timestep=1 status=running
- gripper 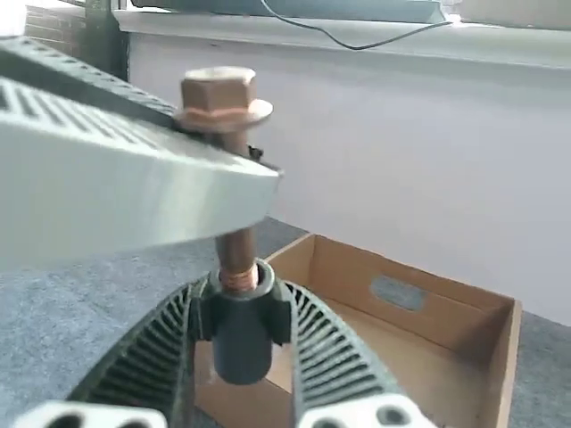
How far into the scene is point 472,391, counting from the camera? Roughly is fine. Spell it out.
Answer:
thirty centimetres
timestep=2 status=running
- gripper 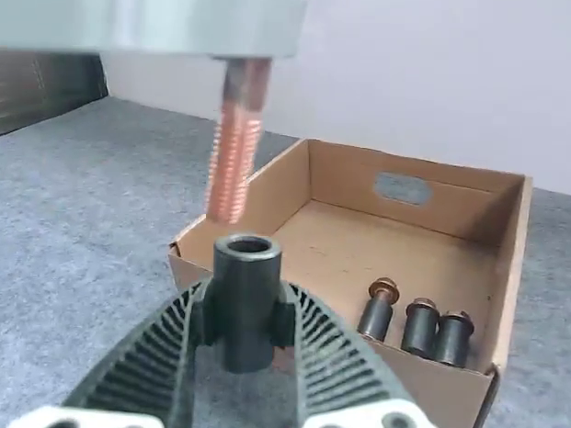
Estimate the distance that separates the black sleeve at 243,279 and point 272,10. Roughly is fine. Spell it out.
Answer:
six centimetres
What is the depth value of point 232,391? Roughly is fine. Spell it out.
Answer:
twenty-four centimetres
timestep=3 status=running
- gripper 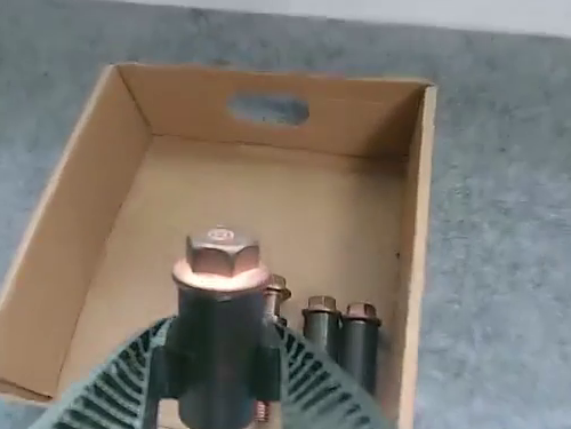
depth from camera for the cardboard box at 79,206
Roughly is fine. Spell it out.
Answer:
twenty-seven centimetres
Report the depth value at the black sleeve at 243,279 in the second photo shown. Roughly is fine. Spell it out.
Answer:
eleven centimetres
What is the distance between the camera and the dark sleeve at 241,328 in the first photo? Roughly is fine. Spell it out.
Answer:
eleven centimetres
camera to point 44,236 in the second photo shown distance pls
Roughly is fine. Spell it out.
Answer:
thirty-eight centimetres
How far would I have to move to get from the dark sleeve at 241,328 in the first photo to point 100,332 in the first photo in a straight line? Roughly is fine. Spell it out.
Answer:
twenty-six centimetres
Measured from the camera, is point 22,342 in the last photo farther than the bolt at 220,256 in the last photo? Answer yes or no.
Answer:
yes
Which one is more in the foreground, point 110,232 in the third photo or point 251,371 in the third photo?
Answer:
point 251,371 in the third photo
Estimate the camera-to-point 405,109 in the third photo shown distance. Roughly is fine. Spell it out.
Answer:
twenty-nine centimetres
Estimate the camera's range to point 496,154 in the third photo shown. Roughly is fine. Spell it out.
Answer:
thirty-two centimetres
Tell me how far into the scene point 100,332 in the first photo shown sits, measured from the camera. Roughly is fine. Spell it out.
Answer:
thirty-three centimetres
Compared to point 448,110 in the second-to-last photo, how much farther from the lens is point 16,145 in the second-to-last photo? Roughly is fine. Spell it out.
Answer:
fourteen centimetres
